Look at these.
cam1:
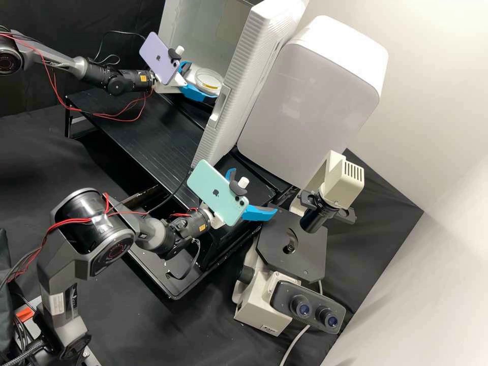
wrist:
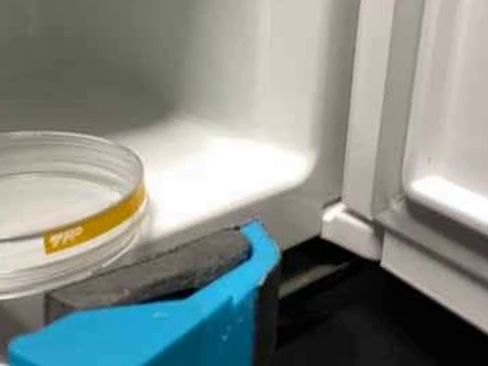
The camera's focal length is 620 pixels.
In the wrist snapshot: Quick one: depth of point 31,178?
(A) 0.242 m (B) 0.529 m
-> A
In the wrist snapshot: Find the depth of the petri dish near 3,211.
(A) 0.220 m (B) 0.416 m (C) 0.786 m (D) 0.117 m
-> A
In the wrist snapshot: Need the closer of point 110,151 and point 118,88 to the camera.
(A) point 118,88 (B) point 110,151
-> B
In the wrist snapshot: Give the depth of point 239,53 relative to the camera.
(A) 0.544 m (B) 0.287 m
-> B
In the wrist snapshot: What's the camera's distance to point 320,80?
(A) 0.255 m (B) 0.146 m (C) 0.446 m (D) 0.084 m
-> A
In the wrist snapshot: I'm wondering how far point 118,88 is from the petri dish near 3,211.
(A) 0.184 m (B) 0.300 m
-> A
